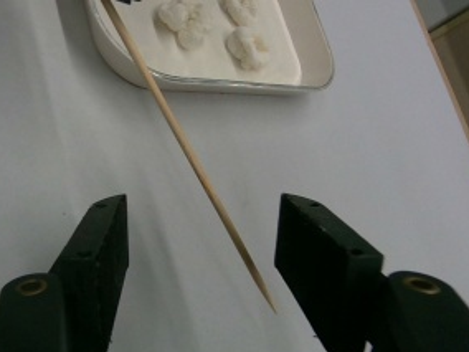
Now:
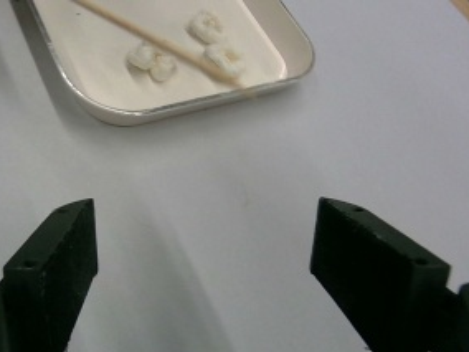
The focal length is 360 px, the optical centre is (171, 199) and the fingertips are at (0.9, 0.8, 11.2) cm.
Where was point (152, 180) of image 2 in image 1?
[158, 156]
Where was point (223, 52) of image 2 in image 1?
[253, 39]
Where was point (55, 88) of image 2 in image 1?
[70, 16]
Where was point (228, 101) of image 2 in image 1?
[246, 92]
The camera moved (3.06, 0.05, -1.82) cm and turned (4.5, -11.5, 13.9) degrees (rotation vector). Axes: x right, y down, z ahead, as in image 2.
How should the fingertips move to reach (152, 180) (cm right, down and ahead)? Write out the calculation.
Match in image 1: (158, 156)
Lens distortion: small
Without the rotation = (158, 156) rotated by (-4.5, 11.5, -13.9) degrees = (223, 180)
Shift in x = 223 - 152 = 71 px
Pixels from centre = 223 - 171 = 52 px
Depth = (focal length * move right - pixels from centre * move ahead) / shift = (360 * 3.06 - 52 * (-1.82)) / 71 = (1101.6 - (-94.64)) / 71 = 1196.24 / 71 = 16.8 cm
Right of the camera = (x - centre x) * depth / focal length = (152 - 171) * 16.8 / 360 = -0.9 cm
Down from the camera = (y - centre y) * depth / focal length = (180 - 199) * 16.8 / 360 = -0.9 cm
From the fingertips = (right, down, depth) - fingertips = (-0.9, -0.9, 16.8) - (0.9, 0.8, 11.2) = (-1.8, -1.7, 5.6) cm
Would closing now pinch that exact spot? no
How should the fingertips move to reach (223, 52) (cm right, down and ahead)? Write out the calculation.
Match in image 1: (253, 39)
Lens distortion: small
Without the rotation = (253, 39) rotated by (-4.5, 11.5, -13.9) degrees = (289, 40)
Shift in x = 289 - 223 = 66 px
Pixels from centre = 289 - 171 = 118 px
Depth = (focal length * move right - pixels from centre * move ahead) / shift = (360 * 3.06 - 118 * (-1.82)) / 66 = (1101.6 - (-214.76)) / 66 = 1316.36 / 66 = 19.9 cm
Right of the camera = (x - centre x) * depth / focal length = (223 - 171) * 19.9 / 360 = 2.9 cm
Down from the camera = (y - centre y) * depth / focal length = (52 - 199) * 19.9 / 360 = -8.1 cm
From the fingertips = (right, down, depth) - fingertips = (2.9, -8.1, 19.9) - (0.9, 0.8, 11.2) = (2.0, -8.9, 8.7) cm
Would closing now pinch that exact spot? no
